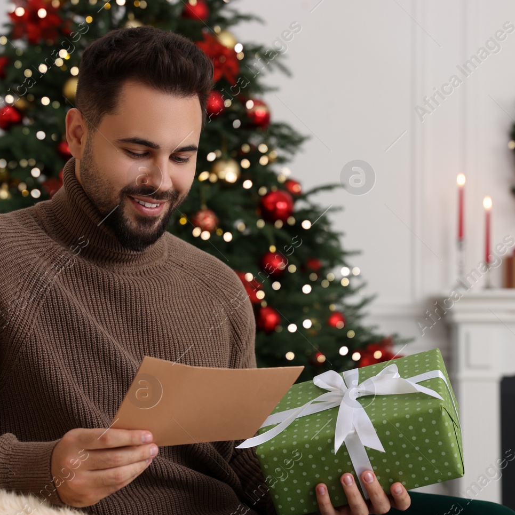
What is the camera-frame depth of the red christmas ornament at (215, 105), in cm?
206.6
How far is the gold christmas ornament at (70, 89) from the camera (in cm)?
216.0
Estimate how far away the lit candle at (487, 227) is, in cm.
283.0
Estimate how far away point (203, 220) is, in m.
2.07
